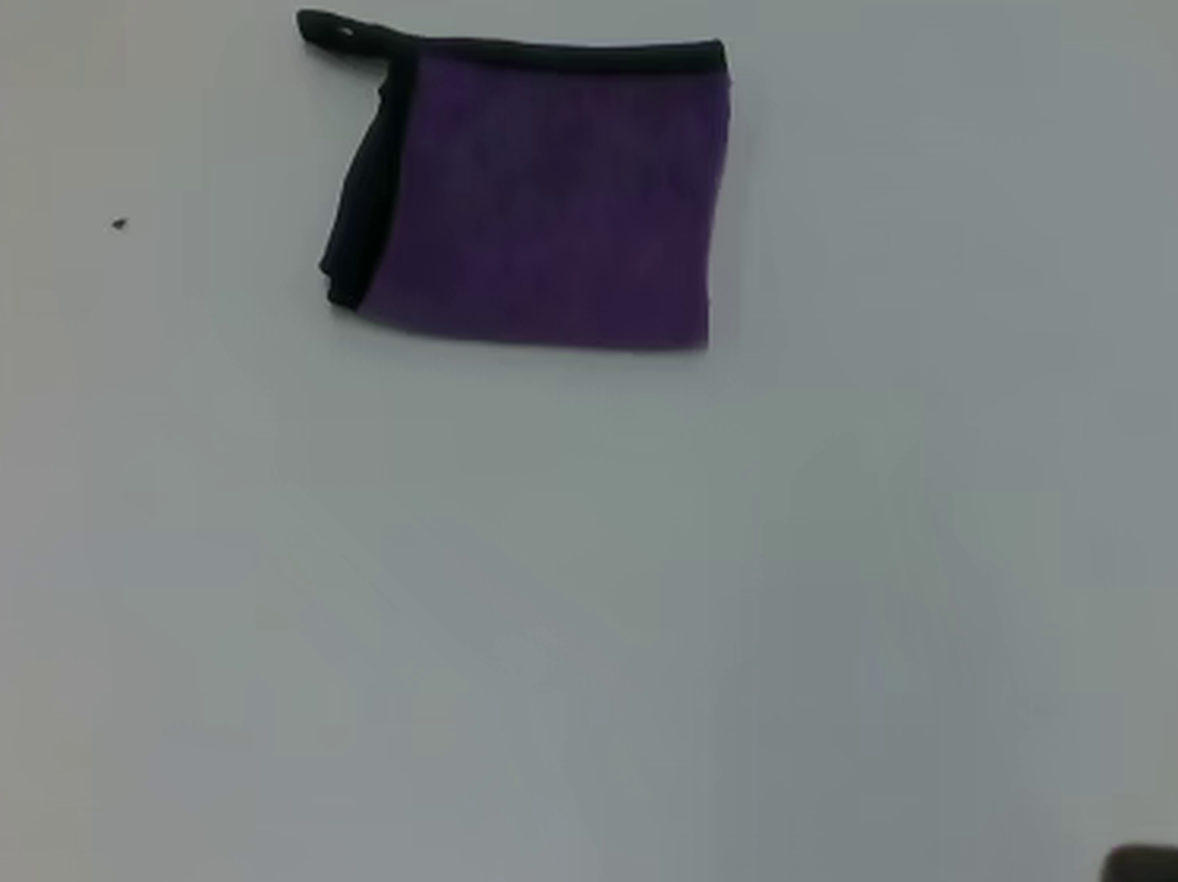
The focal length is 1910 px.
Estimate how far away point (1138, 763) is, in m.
0.496
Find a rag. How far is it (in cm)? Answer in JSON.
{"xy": [540, 196], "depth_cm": 58.2}
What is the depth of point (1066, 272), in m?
0.578
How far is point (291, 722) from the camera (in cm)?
49.8
